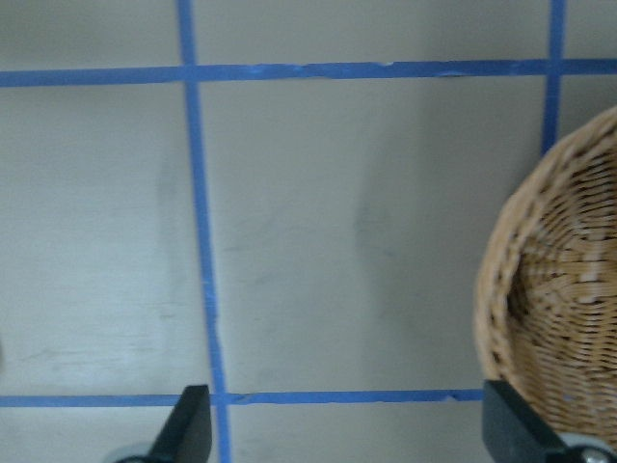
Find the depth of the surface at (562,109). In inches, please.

11.6 inches

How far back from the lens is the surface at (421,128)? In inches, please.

11.7 inches

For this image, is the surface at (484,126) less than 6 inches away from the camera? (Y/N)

N

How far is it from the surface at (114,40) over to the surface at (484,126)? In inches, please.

9.7 inches

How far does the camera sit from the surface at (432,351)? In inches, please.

13.2 inches

